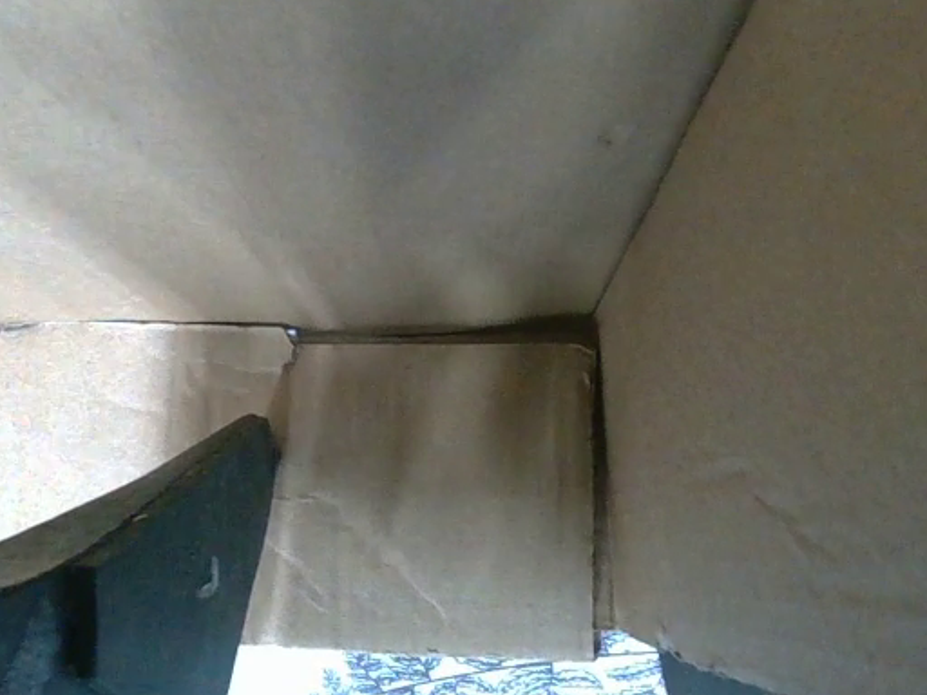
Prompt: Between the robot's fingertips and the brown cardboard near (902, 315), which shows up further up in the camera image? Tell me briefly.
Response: The brown cardboard near (902, 315) is further up in the camera image.

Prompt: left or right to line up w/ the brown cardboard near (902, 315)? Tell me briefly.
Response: Easy: right.

